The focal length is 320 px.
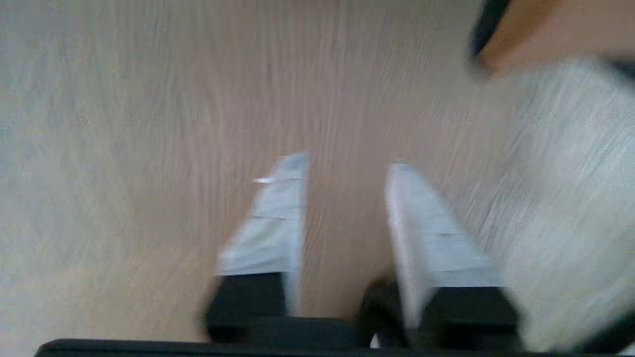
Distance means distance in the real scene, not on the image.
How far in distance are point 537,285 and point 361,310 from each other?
1.977ft

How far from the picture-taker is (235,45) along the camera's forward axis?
0.820 ft

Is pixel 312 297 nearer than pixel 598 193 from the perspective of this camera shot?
Yes

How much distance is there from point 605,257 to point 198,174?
89.5 cm

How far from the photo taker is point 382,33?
0.302m

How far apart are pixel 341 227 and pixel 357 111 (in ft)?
0.476

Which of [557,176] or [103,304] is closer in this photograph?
[103,304]

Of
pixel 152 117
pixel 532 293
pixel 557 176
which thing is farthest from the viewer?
pixel 532 293

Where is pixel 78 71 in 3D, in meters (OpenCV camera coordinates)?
(-0.159, -0.075, 0.213)

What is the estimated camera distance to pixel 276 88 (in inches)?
11.03

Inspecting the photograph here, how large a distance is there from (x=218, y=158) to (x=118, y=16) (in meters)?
0.123

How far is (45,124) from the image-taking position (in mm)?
218

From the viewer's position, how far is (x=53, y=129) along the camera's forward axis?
22.1 centimetres

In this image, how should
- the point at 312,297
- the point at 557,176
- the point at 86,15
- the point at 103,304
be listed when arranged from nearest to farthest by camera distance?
the point at 86,15 < the point at 103,304 < the point at 312,297 < the point at 557,176

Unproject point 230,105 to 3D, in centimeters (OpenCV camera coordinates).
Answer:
(-7.2, -6.6, 26.9)

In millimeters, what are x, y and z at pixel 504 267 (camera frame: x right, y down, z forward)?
(396, 177, 675)

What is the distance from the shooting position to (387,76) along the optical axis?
1.070 ft

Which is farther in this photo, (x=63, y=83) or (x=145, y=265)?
(x=145, y=265)

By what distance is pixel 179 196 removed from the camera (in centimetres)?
28.5

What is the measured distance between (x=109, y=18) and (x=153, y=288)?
238 mm

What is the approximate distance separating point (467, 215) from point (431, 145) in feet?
0.599

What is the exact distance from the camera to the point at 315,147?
328mm

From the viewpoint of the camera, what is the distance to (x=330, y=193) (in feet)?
1.195
